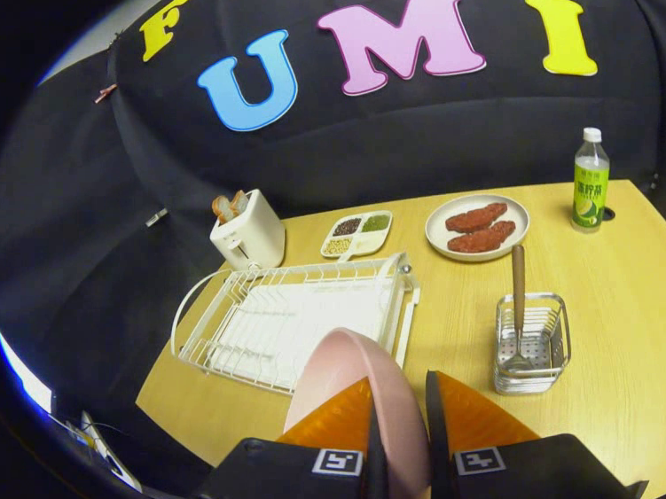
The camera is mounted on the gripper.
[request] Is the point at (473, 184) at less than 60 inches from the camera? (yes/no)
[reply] yes
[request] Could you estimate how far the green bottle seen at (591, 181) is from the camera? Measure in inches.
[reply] 12.0 inches
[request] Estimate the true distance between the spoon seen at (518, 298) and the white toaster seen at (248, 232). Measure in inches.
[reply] 21.6 inches
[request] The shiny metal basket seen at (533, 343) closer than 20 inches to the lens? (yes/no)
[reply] yes
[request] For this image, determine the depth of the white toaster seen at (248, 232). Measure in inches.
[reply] 24.9 inches
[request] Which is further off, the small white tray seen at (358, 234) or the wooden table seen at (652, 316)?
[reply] the small white tray
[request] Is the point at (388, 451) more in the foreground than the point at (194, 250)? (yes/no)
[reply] yes
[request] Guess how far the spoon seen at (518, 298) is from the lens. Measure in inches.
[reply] 9.6 inches
